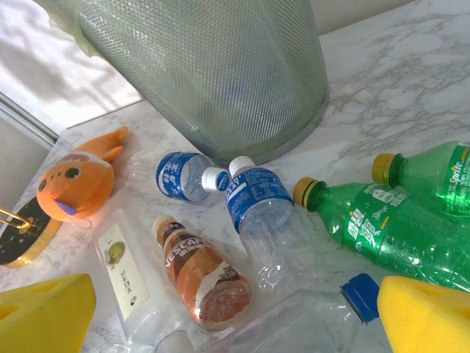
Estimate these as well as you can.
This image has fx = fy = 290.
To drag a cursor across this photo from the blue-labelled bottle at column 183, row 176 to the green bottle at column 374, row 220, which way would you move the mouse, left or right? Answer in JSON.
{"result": "right"}
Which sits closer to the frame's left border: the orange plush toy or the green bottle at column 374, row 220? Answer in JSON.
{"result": "the orange plush toy"}
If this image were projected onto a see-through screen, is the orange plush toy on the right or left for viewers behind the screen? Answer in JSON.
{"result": "right"}
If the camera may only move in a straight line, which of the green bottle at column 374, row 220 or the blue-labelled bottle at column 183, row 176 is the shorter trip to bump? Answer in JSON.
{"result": "the green bottle"}
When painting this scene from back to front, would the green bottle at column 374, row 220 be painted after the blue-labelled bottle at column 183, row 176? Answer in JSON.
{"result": "yes"}
